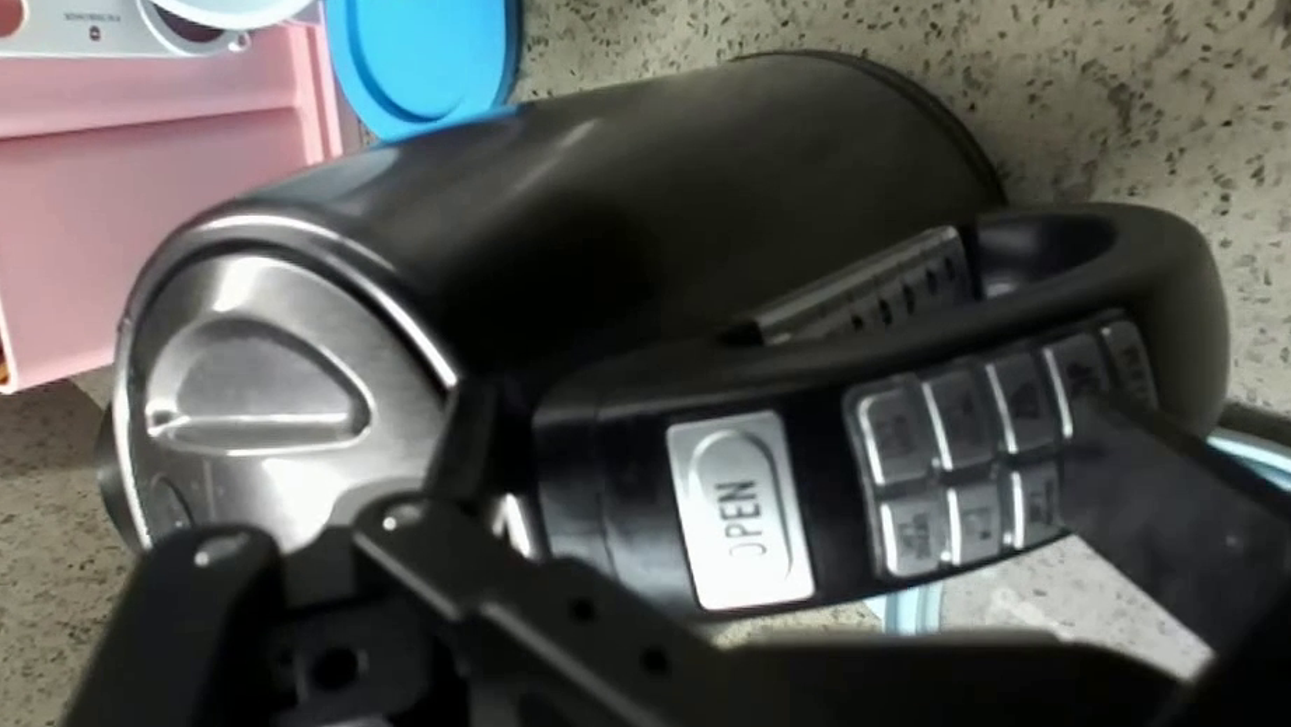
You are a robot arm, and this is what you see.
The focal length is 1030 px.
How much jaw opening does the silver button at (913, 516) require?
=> Looks like 11 mm.
